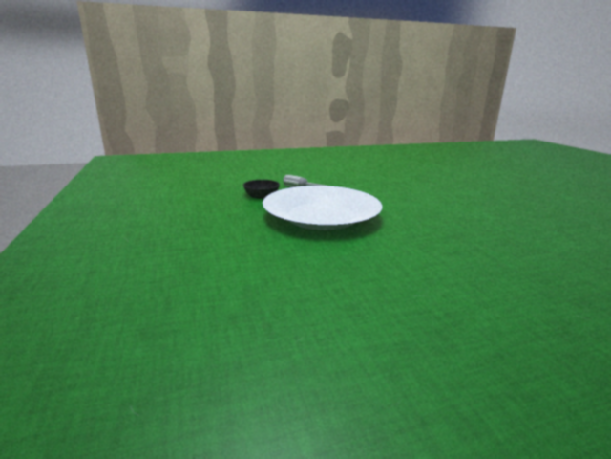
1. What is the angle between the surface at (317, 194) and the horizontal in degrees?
27
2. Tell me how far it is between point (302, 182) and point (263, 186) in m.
0.061
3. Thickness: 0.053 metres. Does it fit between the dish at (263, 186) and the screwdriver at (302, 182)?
No
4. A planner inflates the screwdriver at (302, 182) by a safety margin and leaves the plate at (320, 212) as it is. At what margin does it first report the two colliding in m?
0.021
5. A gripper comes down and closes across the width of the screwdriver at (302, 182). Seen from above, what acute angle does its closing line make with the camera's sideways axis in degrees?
60
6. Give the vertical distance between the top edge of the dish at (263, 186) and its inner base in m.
0.014
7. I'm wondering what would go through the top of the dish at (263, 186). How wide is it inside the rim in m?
0.050
